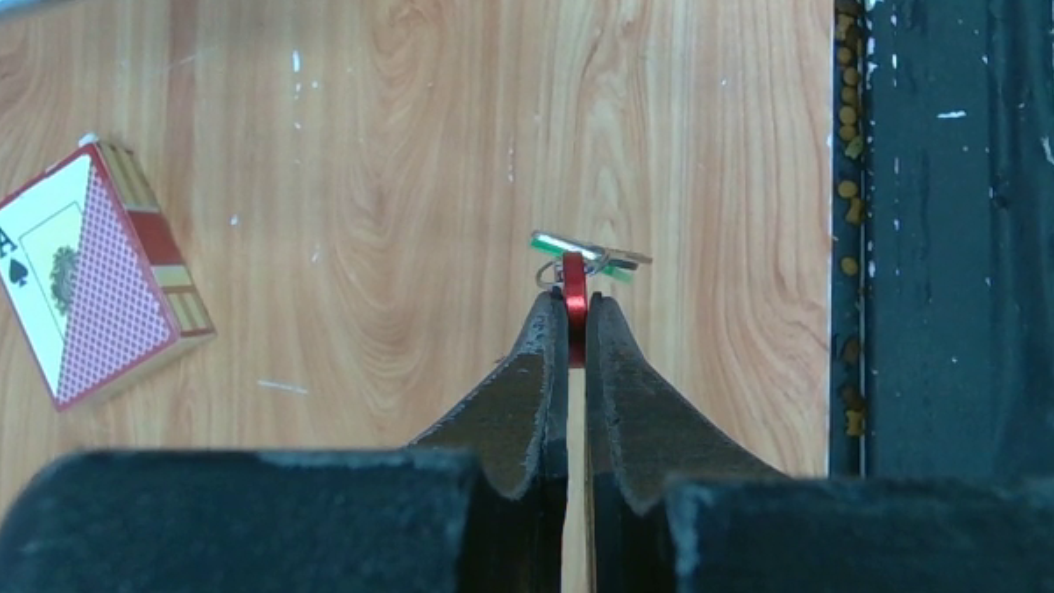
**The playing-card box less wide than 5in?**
Yes.

